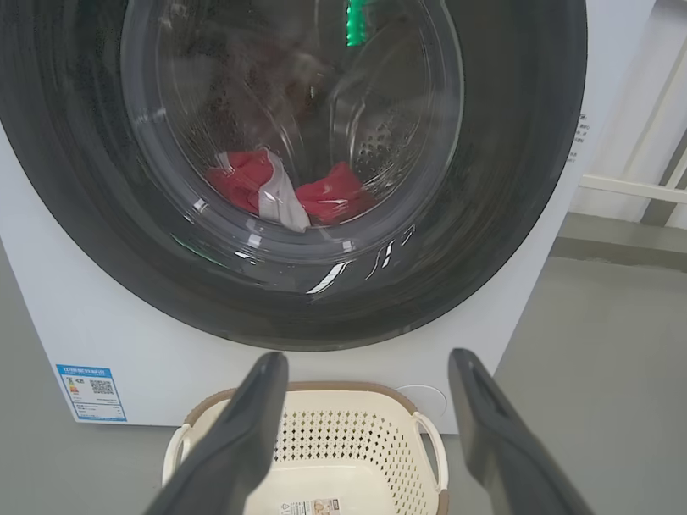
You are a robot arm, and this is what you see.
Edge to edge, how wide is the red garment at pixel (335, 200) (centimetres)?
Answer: Approximately 7.2 centimetres
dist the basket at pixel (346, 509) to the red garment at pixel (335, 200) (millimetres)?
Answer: Approximately 396 millimetres
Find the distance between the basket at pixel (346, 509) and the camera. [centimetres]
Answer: Approximately 54.6 centimetres
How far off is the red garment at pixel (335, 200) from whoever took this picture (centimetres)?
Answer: Approximately 49.2 centimetres
